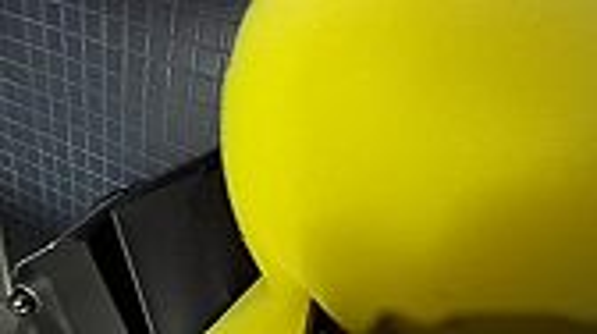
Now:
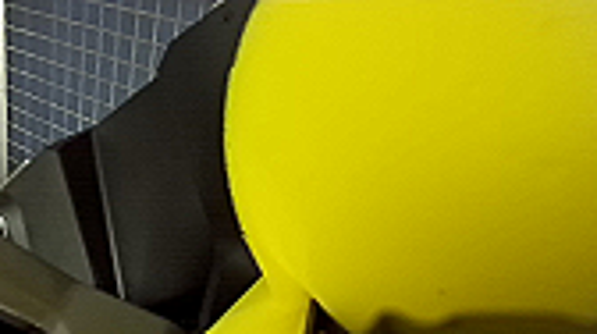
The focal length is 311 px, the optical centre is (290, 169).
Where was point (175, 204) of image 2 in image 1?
[204, 295]
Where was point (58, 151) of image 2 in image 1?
[85, 243]
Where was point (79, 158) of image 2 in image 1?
[104, 244]
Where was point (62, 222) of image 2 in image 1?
[98, 302]
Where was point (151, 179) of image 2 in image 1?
[178, 270]
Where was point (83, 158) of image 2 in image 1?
[107, 243]
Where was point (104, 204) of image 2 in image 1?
[133, 281]
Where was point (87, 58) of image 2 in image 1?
[69, 92]
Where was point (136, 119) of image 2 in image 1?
[157, 215]
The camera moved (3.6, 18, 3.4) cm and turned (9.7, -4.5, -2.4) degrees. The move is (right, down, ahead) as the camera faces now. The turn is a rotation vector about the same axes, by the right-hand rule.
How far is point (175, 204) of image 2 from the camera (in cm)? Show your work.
Match in image 1: (204, 295)
Lens distortion: small
Without the rotation = (204, 295) rotated by (-9.7, 4.5, 2.4) degrees = (217, 354)
Parallax in y = 354 - 204 = 150 px
Pixels from centre = 354 - 169 = 185 px
Depth = (focal length * move down - pixels from centre * move ahead) / parallax = (311 * 18 - 185 * 3.4) / 150 = (5598 - 629) / 150 = 4969 / 150 = 33.1 cm
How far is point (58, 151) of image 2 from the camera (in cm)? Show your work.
Match in image 1: (85, 243)
Lens distortion: small
Without the rotation = (85, 243) rotated by (-9.7, 4.5, 2.4) degrees = (105, 288)
Parallax in y = 288 - 151 = 137 px
Pixels from centre = 288 - 169 = 119 px
Depth = (focal length * move down - pixels from centre * move ahead) / parallax = (311 * 18 - 119 * 3.4) / 137 = (5598 - 404.6) / 137 = 5193.4 / 137 = 37.9 cm
